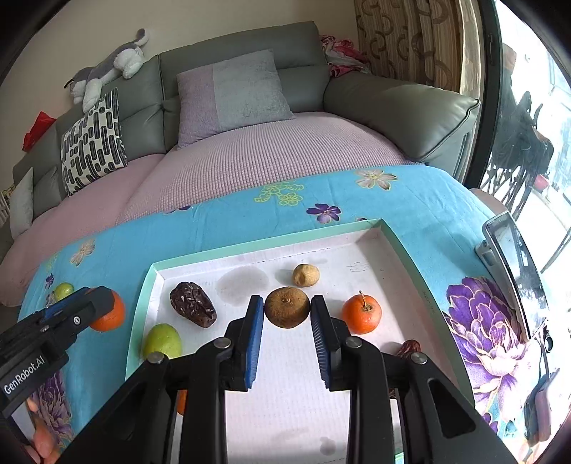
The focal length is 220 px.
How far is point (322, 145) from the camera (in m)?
0.464
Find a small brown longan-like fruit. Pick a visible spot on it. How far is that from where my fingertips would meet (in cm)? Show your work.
Where the fingertips would meet: pixel (286, 305), depth ≈ 12.9 cm
Small brown longan-like fruit: pixel (286, 308), depth ≈ 11.7 cm
Ahead = object depth - fingertip depth = 11.7 - 12.9 = -1.2 cm
Right of the fingertips ≈ 0.0 cm
Down from the fingertips ≈ -0.2 cm
Distance = √(ahead² + right² + down²) = √((-1.2)² + 0.0² + (-0.2)²) = 1.2 cm
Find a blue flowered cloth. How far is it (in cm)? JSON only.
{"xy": [437, 220], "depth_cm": 26.9}
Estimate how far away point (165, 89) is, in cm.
72.6
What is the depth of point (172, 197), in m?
0.423
